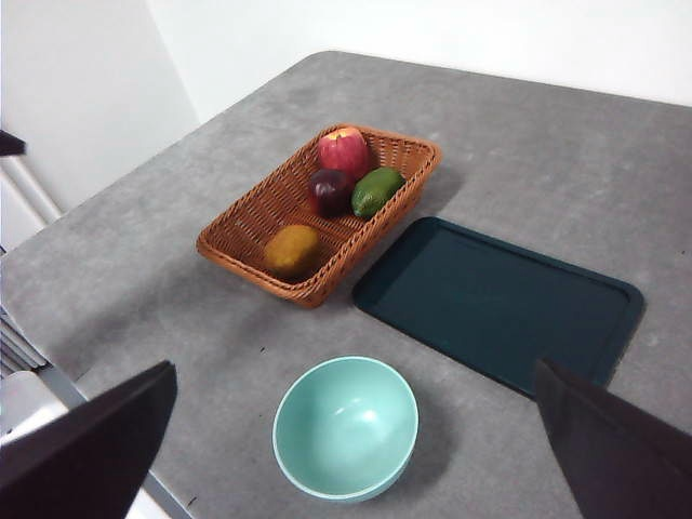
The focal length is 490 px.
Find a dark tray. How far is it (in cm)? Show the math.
Pixel: (495, 305)
Endpoints: (371, 269), (620, 354)
Span in the image = √((620 - 371)² + (354 - 269)²) = 263 px
Real span ≈ 26.7 cm
Depth = focal length · real span / span in the image = 490 · 26.7 / 263 = 49.7 cm
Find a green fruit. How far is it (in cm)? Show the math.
Pixel: (378, 186)
Endpoints: (354, 210), (394, 170)
Span in the image = √((394 - 354)² + (210 - 170)²) = 57 px
Real span ≈ 7.2 cm
Depth = focal length · real span / span in the image = 490 · 7.2 / 57 = 61.9 cm
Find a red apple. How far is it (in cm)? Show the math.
Pixel: (342, 148)
Endpoints: (320, 162), (366, 150)
Span in the image = √((366 - 320)² + (162 - 150)²) = 48 px
Real span ≈ 6.4 cm
Depth = focal length · real span / span in the image = 490 · 6.4 / 48 = 65.3 cm
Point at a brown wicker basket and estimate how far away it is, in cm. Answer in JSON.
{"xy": [231, 242], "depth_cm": 61.1}
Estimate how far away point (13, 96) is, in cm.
115.8
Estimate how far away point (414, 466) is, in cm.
41.7
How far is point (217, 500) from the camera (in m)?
0.43
